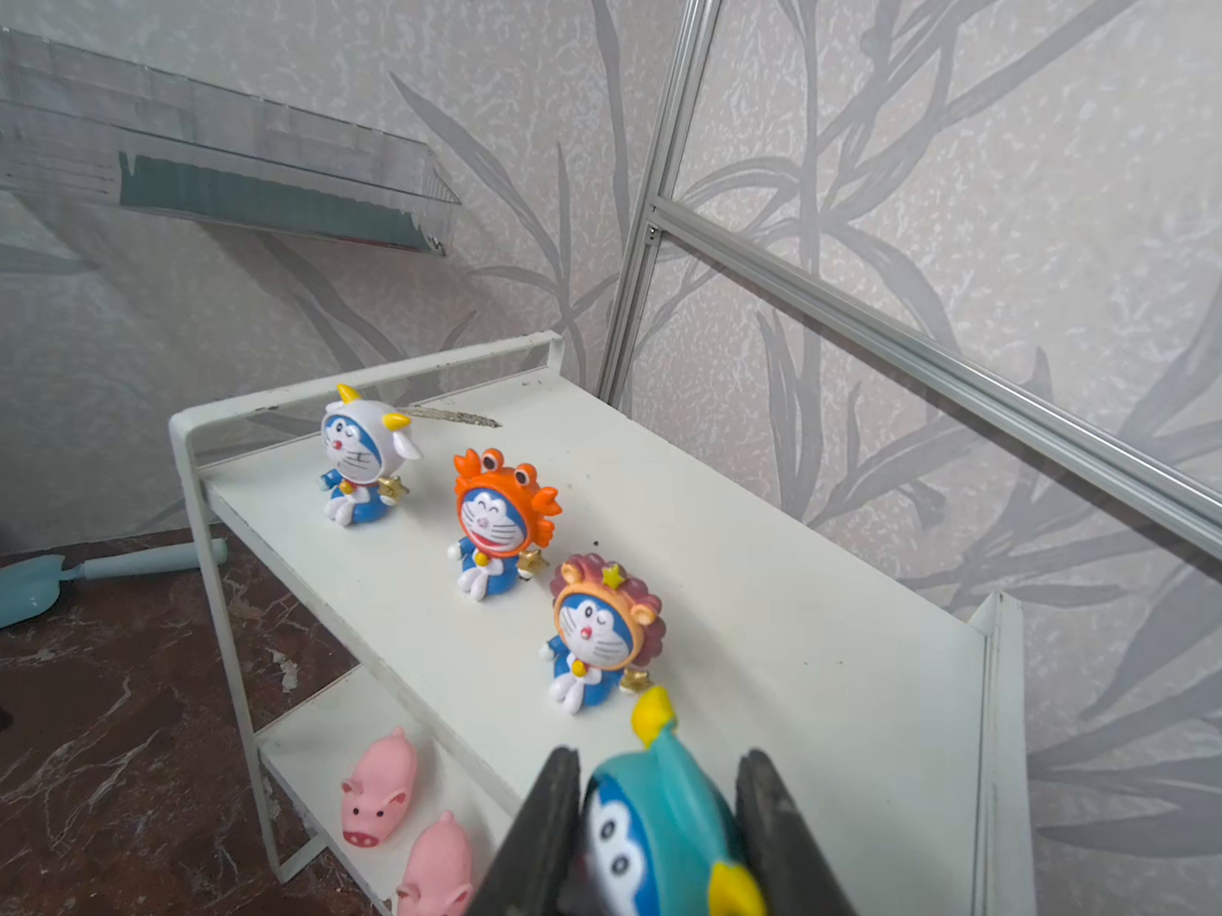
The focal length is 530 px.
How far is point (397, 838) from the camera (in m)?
0.273
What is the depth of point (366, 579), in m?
0.183
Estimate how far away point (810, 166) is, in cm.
56.9
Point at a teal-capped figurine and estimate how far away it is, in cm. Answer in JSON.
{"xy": [673, 882], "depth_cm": 6.9}
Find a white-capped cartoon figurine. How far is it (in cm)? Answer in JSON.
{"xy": [366, 443], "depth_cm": 18.3}
